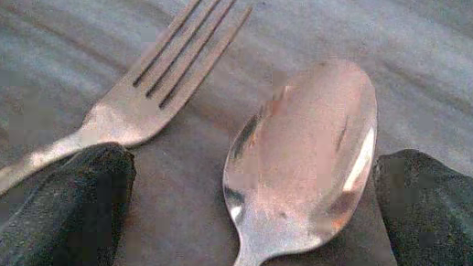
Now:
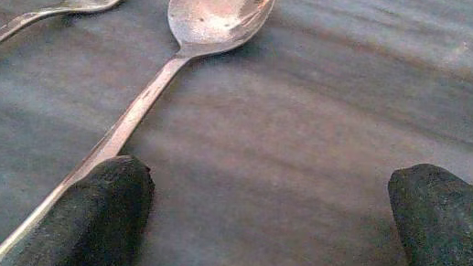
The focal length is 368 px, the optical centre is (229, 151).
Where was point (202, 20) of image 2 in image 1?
[271, 201]
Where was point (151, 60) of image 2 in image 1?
[193, 251]
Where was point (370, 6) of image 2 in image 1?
hidden
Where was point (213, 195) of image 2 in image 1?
out of view
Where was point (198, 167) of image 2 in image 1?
out of view
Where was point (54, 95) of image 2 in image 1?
out of view
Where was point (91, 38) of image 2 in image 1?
hidden
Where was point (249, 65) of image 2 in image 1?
out of view
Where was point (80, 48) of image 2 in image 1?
hidden
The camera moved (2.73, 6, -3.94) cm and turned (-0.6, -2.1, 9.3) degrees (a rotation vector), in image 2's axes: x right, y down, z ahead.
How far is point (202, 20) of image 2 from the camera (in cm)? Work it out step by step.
Match in image 1: (271, 201)
Lens distortion: small
With the camera's turn undone = (271, 201) rotated by (0.6, 2.1, -9.3) degrees = (292, 189)
Shift in y = 189 - 20 = 169 px
Pixels from centre = 189 - 151 = 38 px
Depth = (focal length * move down - pixels from centre * move ahead) / shift = (368 * 6 - 38 * (-3.94)) / 169 = (2208 - (-149.72)) / 169 = 2357.72 / 169 = 14.0 cm
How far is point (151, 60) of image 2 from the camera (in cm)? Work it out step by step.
Match in image 1: (193, 251)
Lens distortion: small
With the camera's turn undone = (193, 251) rotated by (0.6, 2.1, -9.3) degrees = (223, 250)
Shift in y = 250 - 60 = 190 px
Pixels from centre = 250 - 151 = 99 px
Depth = (focal length * move down - pixels from centre * move ahead) / shift = (368 * 6 - 99 * (-3.94)) / 190 = (2208 - (-390.06)) / 190 = 2598.06 / 190 = 13.7 cm
